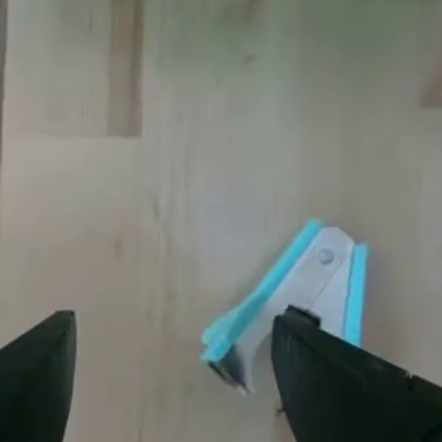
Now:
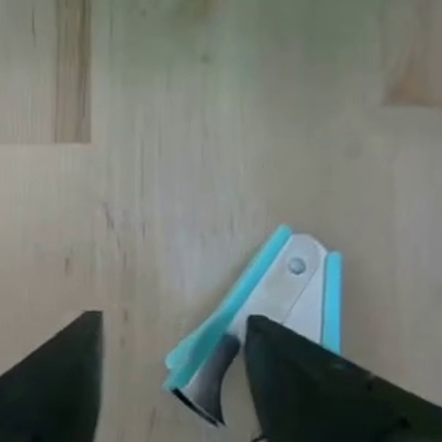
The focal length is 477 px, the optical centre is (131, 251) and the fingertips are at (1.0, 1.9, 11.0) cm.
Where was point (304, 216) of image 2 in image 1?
[332, 209]
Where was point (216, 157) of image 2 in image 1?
[251, 152]
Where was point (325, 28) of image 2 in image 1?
[361, 28]
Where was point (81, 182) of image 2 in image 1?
[131, 173]
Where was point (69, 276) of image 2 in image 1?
[119, 258]
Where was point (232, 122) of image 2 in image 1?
[268, 119]
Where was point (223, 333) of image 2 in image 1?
[256, 314]
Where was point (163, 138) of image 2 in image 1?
[203, 134]
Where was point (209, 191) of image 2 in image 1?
[243, 184]
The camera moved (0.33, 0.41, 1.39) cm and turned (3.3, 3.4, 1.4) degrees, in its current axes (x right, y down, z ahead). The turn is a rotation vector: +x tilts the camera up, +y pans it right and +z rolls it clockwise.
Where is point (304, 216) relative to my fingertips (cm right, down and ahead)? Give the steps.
In image 1: (332, 209)
Lens distortion: small
Without the rotation = (332, 209) rotated by (-3.3, -3.4, -1.4) degrees = (298, 233)
Disparity in y = 233 − 216 = 17 px
Pixels from centre = 233 − 251 = -18 px
Depth = (focal length × move down − pixels from centre × move ahead) / disparity = (477 × 0.41 − (-18) × 1.39) / 17 = (195.57 − (-25.02)) / 17 = 220.59 / 17 = 13.0 cm
Right of the camera = (x − centre x) × depth / focal length = (304 − 131) × 13.0 / 477 = 4.7 cm
Down from the camera = (y − centre y) × depth / focal length = (216 − 251) × 13.0 / 477 = -1.0 cm
From the fingertips = (right, down, depth) − fingertips = (4.7, -1.0, 13.0) − (1.0, 1.9, 11.0) = (3.7, -2.9, 2.0) cm
Between the fingers? no
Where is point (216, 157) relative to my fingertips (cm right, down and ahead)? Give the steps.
In image 1: (251, 152)
Lens distortion: small
Without the rotation = (251, 152) rotated by (-3.3, -3.4, -1.4) degrees = (218, 179)
Disparity in y = 179 − 157 = 22 px
Pixels from centre = 179 − 251 = -72 px
Depth = (focal length × move down − pixels from centre × move ahead) / disparity = (477 × 0.41 − (-72) × 1.39) / 22 = (195.57 − (-100.08)) / 22 = 295.65 / 22 = 13.4 cm
Right of the camera = (x − centre x) × depth / focal length = (216 − 131) × 13.4 / 477 = 2.4 cm
Down from the camera = (y − centre y) × depth / focal length = (157 − 251) × 13.4 / 477 = -2.6 cm
From the fingertips = (right, down, depth) − fingertips = (2.4, -2.6, 13.4) − (1.0, 1.9, 11.0) = (1.4, -4.5, 2.4) cm
Between the fingers? no
